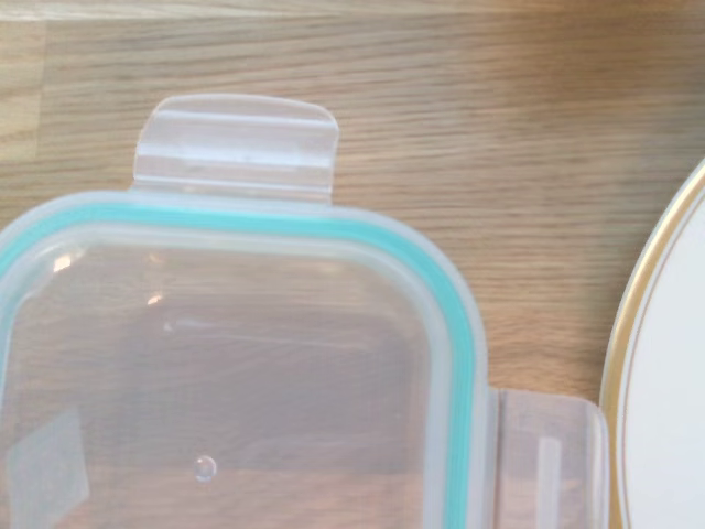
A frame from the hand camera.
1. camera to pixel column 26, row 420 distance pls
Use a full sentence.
Pixel column 26, row 420 has a depth from the camera of 0.213 m.
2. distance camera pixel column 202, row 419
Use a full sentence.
Pixel column 202, row 419 lies at roughly 0.211 m from the camera.
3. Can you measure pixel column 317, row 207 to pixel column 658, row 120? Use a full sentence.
Measured in 3D, the distance from pixel column 317, row 207 to pixel column 658, row 120 is 0.116 m.
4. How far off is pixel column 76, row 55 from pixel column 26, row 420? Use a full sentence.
The straight-line distance between pixel column 26, row 420 and pixel column 76, row 55 is 0.125 m.
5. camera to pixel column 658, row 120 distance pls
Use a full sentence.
Pixel column 658, row 120 appears at a camera distance of 0.219 m.
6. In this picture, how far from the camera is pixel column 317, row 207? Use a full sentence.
The z-distance from the camera to pixel column 317, row 207 is 0.215 m.
